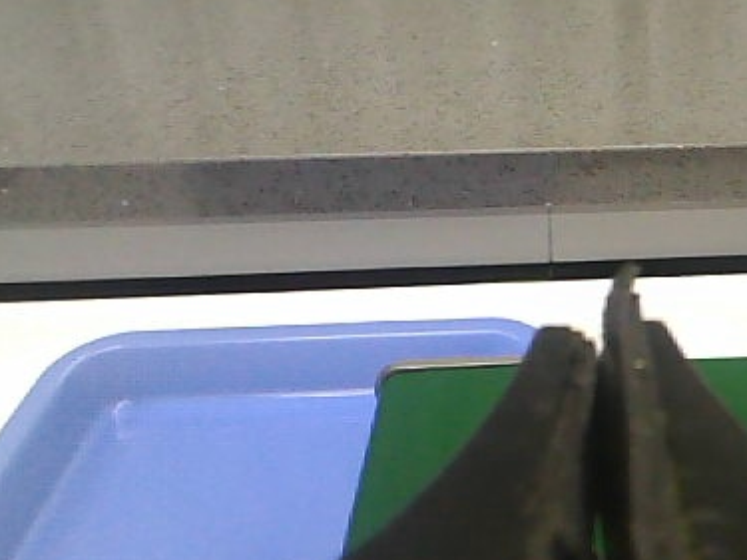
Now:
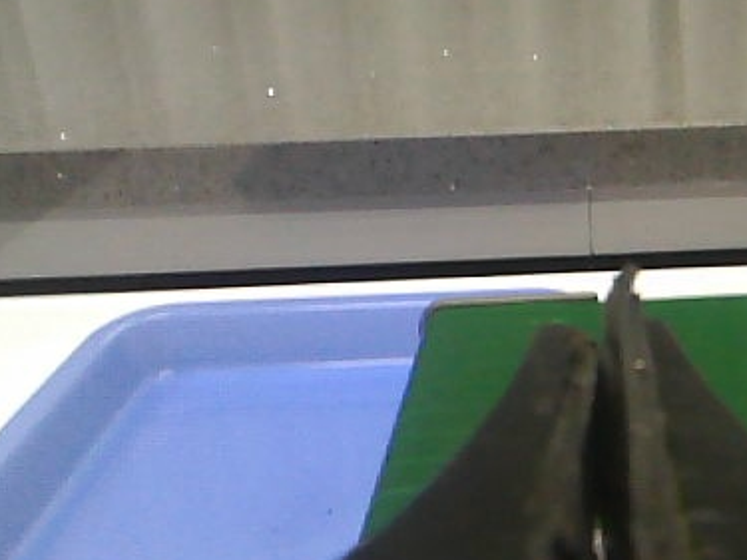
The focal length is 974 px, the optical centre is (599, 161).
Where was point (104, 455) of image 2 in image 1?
[66, 506]
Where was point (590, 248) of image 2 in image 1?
[550, 256]
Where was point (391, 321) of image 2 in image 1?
[349, 356]
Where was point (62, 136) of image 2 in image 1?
[5, 148]
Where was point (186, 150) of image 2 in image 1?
[135, 167]
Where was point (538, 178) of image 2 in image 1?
[497, 194]
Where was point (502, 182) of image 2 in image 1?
[461, 198]
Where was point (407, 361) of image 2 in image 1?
[367, 403]
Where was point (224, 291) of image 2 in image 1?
[180, 302]
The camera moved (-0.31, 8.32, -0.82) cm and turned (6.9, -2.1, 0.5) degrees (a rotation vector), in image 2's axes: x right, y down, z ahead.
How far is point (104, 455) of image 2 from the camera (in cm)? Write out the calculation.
In image 1: (66, 506)
Lens distortion: small
With the camera's turn undone = (66, 506) rotated by (-6.9, 2.1, -0.5) degrees = (89, 641)
Shift in y = 641 - 455 = 186 px
Pixels from centre = 641 - 161 = 480 px
Depth = (focal length * move down - pixels from centre * move ahead) / shift = (974 * 8.32 - 480 * (-0.82)) / 186 = (8103.68 - (-393.6)) / 186 = 8497.28 / 186 = 45.7 cm
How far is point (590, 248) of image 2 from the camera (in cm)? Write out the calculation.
In image 1: (550, 256)
Lens distortion: small
With the camera's turn undone = (550, 256) rotated by (-6.9, 2.1, -0.5) degrees = (587, 377)
Shift in y = 377 - 248 = 129 px
Pixels from centre = 377 - 161 = 216 px
Depth = (focal length * move down - pixels from centre * move ahead) / shift = (974 * 8.32 - 216 * (-0.82)) / 129 = (8103.68 - (-177.12)) / 129 = 8280.8 / 129 = 64.2 cm
